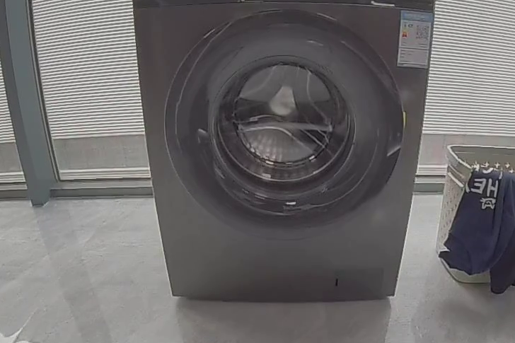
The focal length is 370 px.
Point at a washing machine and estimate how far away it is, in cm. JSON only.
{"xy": [281, 56], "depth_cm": 68.8}
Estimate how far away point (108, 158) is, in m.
1.55
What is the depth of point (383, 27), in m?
0.66
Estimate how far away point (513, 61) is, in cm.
146.8
